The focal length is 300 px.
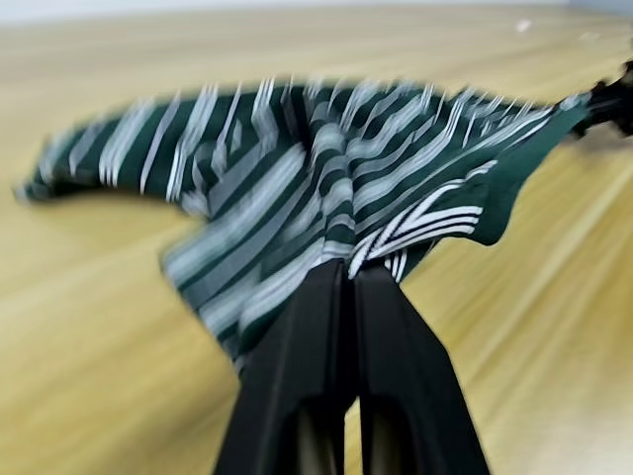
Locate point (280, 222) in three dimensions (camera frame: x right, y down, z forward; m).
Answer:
(-0.027, -0.020, 0.186)

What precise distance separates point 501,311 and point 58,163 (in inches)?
12.15

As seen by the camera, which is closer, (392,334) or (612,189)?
(392,334)

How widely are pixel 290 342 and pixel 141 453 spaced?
109 millimetres

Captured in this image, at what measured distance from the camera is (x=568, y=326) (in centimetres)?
18.7

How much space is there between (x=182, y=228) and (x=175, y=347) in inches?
3.18

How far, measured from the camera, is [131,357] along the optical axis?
14.6 centimetres

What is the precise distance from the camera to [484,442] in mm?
141

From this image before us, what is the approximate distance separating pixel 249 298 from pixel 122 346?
66 millimetres

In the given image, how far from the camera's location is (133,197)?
0.214 meters

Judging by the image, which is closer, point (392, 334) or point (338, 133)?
point (392, 334)

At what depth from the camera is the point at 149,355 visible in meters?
0.148

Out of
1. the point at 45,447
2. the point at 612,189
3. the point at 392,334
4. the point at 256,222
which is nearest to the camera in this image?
the point at 392,334

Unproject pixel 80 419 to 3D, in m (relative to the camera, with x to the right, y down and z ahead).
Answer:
(-0.104, 0.070, 0.127)

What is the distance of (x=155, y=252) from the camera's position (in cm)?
18.6

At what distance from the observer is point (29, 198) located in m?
0.208

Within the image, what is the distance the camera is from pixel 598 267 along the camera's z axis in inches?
8.66

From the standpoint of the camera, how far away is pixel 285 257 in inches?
6.64

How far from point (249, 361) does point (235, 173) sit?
0.569 feet

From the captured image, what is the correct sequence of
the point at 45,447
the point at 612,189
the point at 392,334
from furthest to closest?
the point at 612,189, the point at 45,447, the point at 392,334

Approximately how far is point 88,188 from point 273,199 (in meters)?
0.139

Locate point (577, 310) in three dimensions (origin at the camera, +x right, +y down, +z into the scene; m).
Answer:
(0.165, 0.036, 0.195)

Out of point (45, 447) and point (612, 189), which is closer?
point (45, 447)
